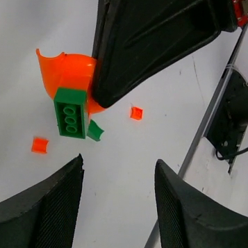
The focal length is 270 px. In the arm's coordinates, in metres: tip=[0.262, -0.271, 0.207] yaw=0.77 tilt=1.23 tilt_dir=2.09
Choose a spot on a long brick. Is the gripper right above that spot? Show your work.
Long brick: at (71, 111)
Going straight down, the gripper lands at: (23, 183)
Gap right in the image ≈ -0.026 m (as if seen from straight overhead; perspective puts the point's pixel right of the landing spot)
Gap up in the image ≈ 0.026 m
Image right, in the arm's axes = (cos(yaw), sin(yaw)) = (cos(0.77), sin(0.77)) = (0.718, 0.696)
Image up, in the arm's axes = (-sin(yaw), cos(yaw)) = (-0.696, 0.718)
Move = gap right * image right + gap up * image up = -0.026 * (0.718, 0.696) + 0.026 * (-0.696, 0.718) = (-0.037, 0.001) m
Target = tip + move = (0.262, -0.271) + (-0.037, 0.001) = (0.225, -0.270) m
Length of the move = sqrt((-0.037)^2 + 0.001^2) = 0.037 m
Lined up (within 0.02 m)? 0.037 >= 0.02, so no
